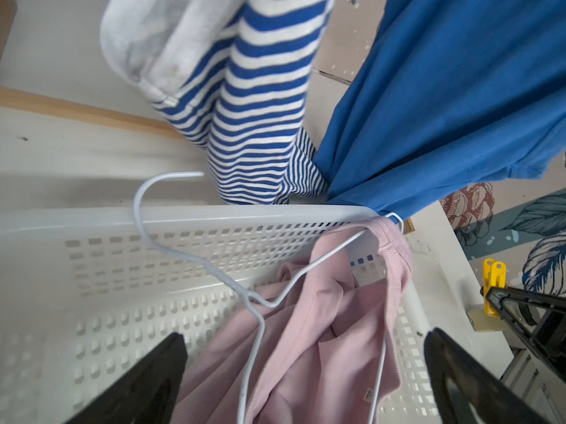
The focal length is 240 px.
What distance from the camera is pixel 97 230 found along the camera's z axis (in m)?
0.154

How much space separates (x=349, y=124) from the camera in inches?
13.13

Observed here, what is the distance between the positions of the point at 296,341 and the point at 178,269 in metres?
0.126

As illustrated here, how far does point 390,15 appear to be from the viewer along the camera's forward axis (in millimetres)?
282

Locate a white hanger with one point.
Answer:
(227, 280)

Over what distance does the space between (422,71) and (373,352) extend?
28.0 cm

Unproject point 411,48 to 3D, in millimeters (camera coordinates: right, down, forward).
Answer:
(150, -178, 263)

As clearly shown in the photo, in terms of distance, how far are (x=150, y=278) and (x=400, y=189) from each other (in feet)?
0.882

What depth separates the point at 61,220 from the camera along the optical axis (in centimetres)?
14.5

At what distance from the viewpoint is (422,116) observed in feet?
0.820

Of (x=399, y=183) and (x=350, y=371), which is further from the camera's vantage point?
(x=399, y=183)

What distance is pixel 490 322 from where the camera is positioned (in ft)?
1.462

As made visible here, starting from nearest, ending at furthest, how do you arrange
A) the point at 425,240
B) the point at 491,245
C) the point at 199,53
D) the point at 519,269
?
1. the point at 199,53
2. the point at 425,240
3. the point at 519,269
4. the point at 491,245

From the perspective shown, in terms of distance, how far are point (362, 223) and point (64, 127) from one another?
0.324 meters

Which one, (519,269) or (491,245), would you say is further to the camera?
(491,245)

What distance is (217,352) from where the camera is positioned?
22.5 centimetres

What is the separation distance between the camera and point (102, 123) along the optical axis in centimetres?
28.1

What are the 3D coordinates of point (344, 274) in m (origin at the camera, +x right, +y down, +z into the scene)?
(0.078, 0.074, 0.296)
